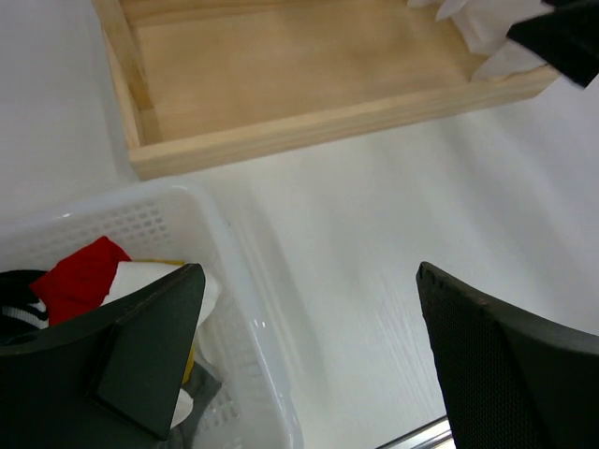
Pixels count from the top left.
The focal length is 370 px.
The lateral shift required before the jaws line up with the white basket near (161, 219) is 5.4 inches to the left.
Moving straight along its axis, the tool tip reaches the level of the white basket near (161, 219) after 5.6 inches.
